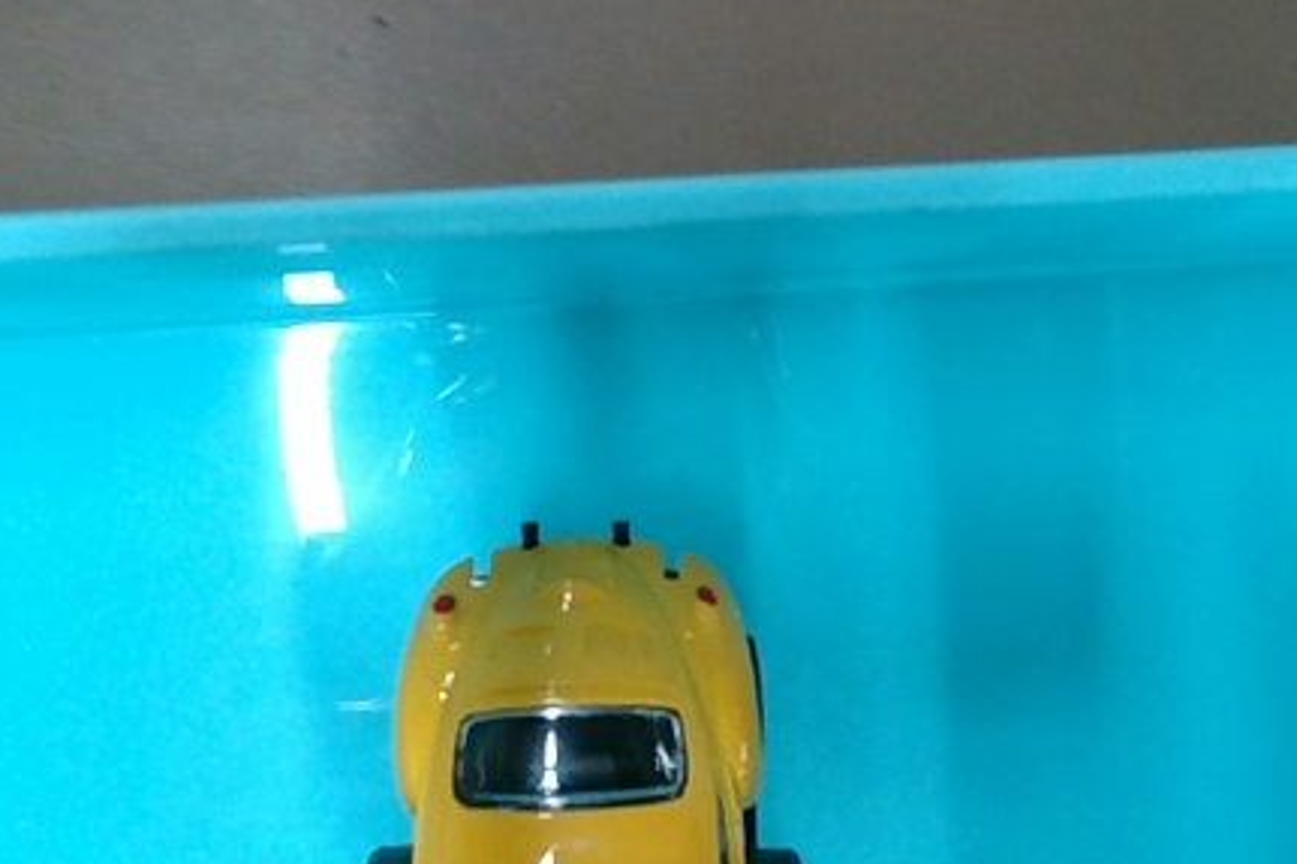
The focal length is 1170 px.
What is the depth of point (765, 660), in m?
0.22
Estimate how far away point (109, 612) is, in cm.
20.6
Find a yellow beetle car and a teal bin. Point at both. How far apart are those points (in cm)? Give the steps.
Yellow beetle car: pixel (576, 742), depth ≈ 13.5 cm
Teal bin: pixel (1145, 501), depth ≈ 21.9 cm
Gap in the image plane ≈ 10.5 cm
Depth gap = 21.9 - 13.5 = 8.4 cm
Distance = sqrt(gap in the image plane^2 + depth gap^2) = sqrt(10.5^2 + 8.4^2) = 13.4 cm
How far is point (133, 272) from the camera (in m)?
0.13
